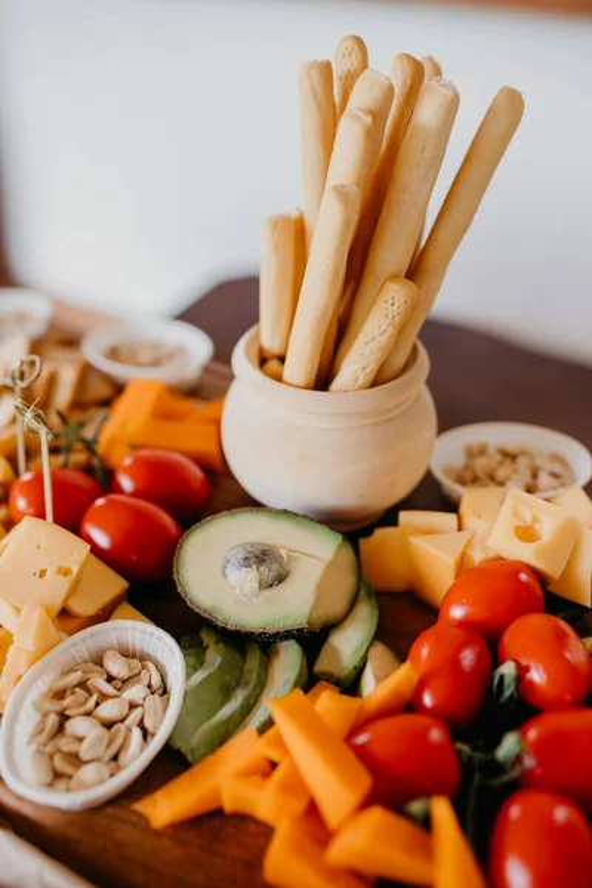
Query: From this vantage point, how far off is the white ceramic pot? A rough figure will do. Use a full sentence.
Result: From the viewpoint of this photo, the white ceramic pot is 608 mm away.
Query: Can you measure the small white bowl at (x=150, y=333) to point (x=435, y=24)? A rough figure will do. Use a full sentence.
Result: The estimated distance from point (x=435, y=24) to the small white bowl at (x=150, y=333) is 309 mm.
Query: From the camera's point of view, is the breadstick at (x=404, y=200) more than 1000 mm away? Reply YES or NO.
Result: NO
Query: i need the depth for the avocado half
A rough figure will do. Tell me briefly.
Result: The depth of the avocado half is 578 mm.
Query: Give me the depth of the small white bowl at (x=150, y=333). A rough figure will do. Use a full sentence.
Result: The photo places the small white bowl at (x=150, y=333) at a depth of 886 mm.
